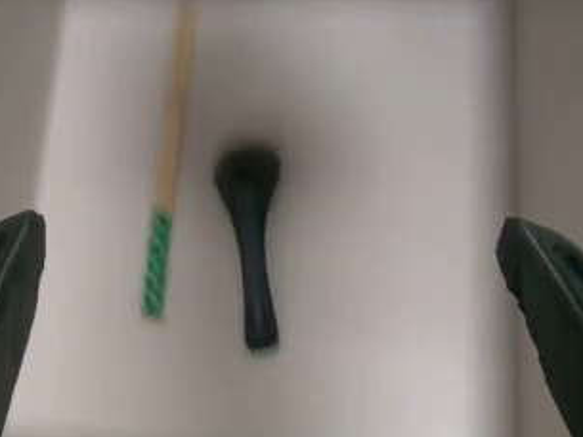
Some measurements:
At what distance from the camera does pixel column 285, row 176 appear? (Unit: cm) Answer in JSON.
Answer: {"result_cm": 42.9}
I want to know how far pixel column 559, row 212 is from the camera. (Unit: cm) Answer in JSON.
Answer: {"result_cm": 37.3}
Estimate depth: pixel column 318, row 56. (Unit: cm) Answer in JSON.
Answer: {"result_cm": 45.0}
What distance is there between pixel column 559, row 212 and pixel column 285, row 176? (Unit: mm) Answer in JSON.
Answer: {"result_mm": 169}
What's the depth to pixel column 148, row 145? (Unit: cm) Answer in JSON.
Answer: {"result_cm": 43.2}
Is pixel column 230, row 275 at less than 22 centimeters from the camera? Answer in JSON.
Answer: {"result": false}
